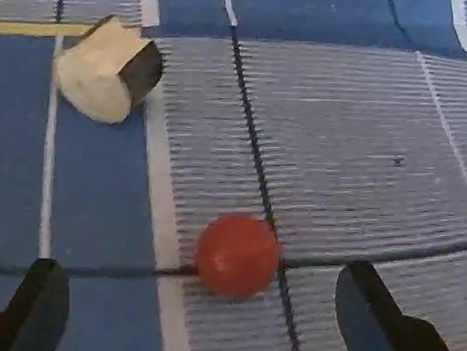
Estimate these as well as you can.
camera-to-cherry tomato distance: 14.9 centimetres
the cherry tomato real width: 2.5 centimetres
